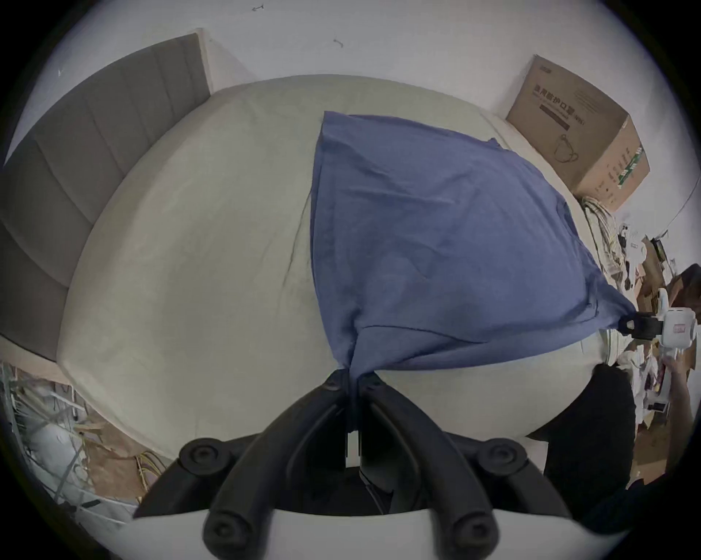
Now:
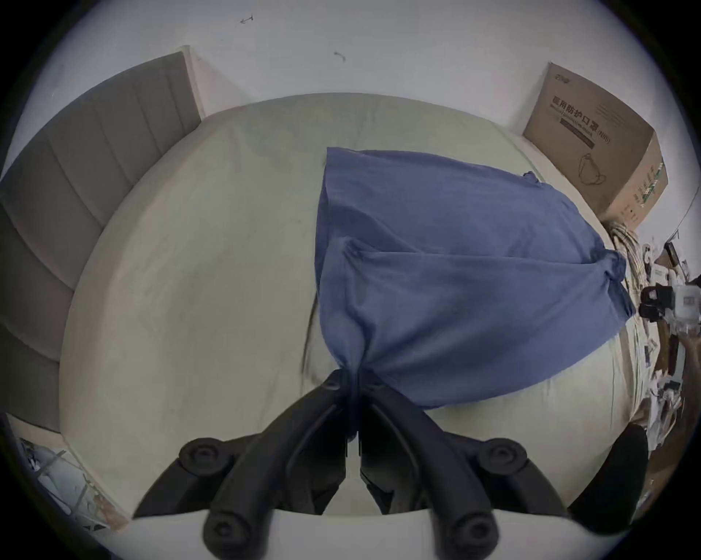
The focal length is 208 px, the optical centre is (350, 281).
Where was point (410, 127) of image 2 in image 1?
[391, 103]
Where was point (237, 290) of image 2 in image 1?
[256, 185]
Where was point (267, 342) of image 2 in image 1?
[275, 209]
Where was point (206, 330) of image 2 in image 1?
[231, 208]
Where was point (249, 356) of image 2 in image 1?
[262, 217]
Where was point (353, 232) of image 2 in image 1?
[337, 157]
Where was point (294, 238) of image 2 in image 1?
[297, 160]
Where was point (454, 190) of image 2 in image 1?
[416, 141]
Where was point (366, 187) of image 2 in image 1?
[348, 136]
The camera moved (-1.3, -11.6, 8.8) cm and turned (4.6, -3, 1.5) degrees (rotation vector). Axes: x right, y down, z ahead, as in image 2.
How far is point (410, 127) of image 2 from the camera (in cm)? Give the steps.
In image 1: (391, 103)
Lens distortion: too large to triangulate
Depth ≈ 38.7 cm
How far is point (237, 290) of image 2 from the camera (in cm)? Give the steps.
In image 1: (256, 185)
Lens distortion: too large to triangulate
Depth ≈ 17.7 cm
